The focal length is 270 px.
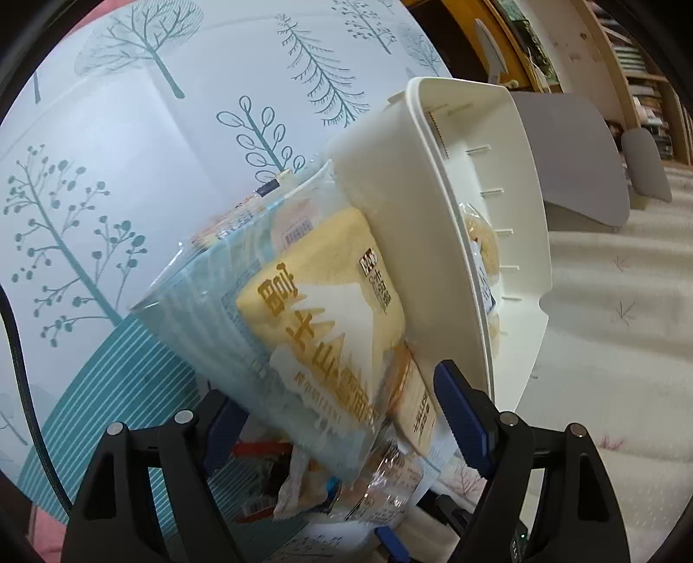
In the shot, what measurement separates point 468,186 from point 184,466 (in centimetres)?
35.3

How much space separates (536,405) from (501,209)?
0.314 metres

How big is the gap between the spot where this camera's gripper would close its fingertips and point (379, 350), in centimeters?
3.2

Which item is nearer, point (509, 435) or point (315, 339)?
point (509, 435)

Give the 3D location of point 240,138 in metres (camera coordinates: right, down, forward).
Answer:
(-0.061, -0.090, 0.128)

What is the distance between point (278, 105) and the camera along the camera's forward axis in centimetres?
13.9

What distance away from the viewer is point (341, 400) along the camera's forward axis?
0.121m

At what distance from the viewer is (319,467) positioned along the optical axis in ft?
0.422

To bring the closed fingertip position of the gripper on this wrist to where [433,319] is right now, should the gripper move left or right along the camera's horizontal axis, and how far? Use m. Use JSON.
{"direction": "right", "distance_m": 0.060}

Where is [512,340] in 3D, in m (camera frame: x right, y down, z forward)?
(0.230, 0.064, 0.311)

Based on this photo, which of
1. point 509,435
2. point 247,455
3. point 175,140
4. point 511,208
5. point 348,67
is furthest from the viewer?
point 511,208

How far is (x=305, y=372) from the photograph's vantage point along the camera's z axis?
0.352 ft

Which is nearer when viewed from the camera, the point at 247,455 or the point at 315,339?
the point at 315,339

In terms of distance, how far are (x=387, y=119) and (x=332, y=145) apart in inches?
2.13

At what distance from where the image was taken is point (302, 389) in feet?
0.351

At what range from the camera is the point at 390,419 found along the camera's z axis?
195 millimetres

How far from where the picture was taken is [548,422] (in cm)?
28.7

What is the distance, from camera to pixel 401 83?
0.207 meters

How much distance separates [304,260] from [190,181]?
0.258 feet

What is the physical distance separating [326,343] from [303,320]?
0.016m

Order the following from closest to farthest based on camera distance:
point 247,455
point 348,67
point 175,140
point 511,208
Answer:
point 175,140 → point 247,455 → point 348,67 → point 511,208

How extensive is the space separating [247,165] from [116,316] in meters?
0.110

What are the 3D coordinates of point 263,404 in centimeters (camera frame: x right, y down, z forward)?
(-3.2, 4.3, 9.5)

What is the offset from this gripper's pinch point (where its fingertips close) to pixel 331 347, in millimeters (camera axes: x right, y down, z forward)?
(-5, -11, -12)

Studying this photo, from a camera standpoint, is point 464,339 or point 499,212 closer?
point 464,339

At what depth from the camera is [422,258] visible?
0.146 meters

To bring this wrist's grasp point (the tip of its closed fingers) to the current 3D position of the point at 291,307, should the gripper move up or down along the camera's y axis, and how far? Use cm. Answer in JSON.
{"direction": "up", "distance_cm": 2.9}
